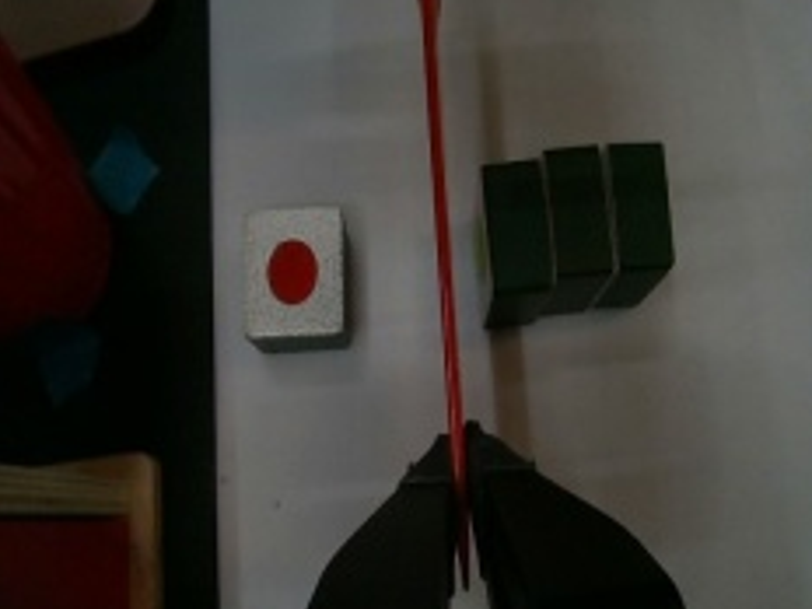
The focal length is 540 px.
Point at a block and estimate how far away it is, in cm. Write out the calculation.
Pixel: (295, 260)
Opposite edges: (248, 281), (346, 278)
Size in the image = √((346 − 248)² + (281 − 278)²) = 98 px
Physical size ≈ 3.7 cm
Distance from the camera = focal length × physical size ÷ size in the image = 540 × 3.7 ÷ 98 = 20.4 cm
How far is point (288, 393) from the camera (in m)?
0.219
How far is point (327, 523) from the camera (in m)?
0.215
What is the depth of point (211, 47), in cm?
23.2
